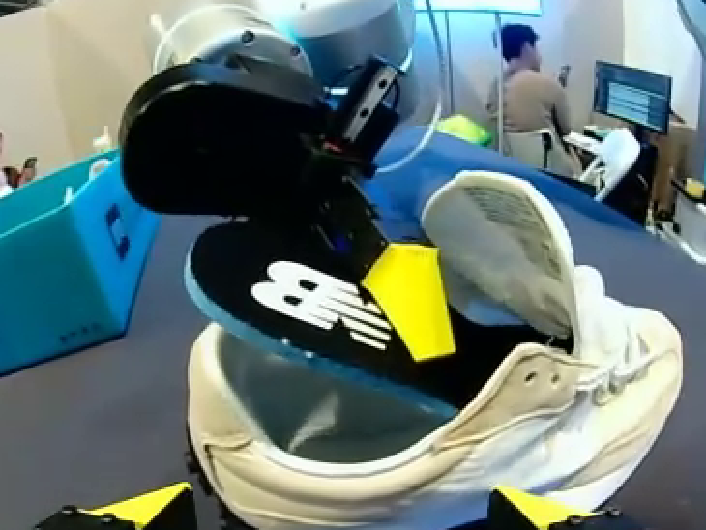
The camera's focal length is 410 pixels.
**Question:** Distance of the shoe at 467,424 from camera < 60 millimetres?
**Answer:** No.

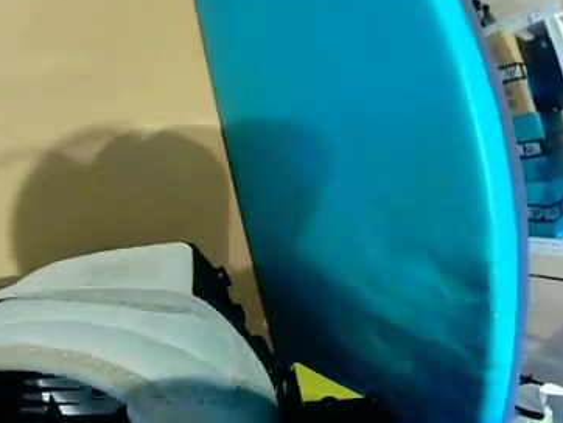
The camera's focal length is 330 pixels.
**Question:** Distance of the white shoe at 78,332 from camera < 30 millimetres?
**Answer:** No.

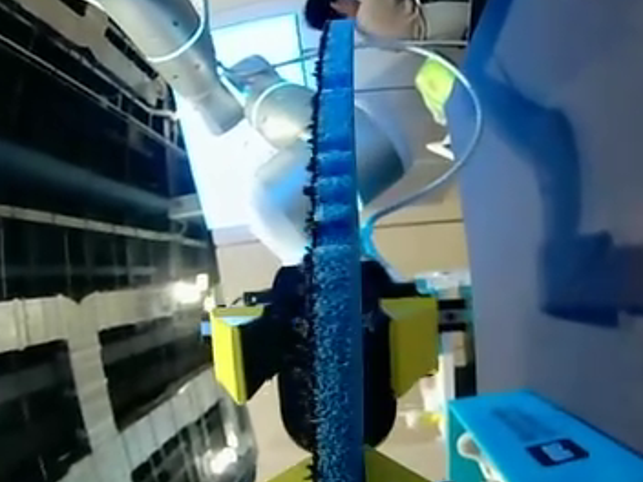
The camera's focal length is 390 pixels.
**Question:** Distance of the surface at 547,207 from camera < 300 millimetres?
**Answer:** No.

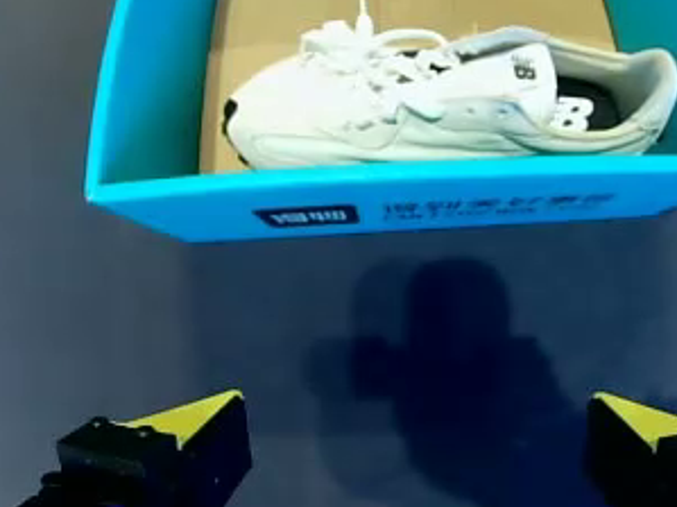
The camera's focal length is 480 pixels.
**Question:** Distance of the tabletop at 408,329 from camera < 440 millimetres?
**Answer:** Yes.

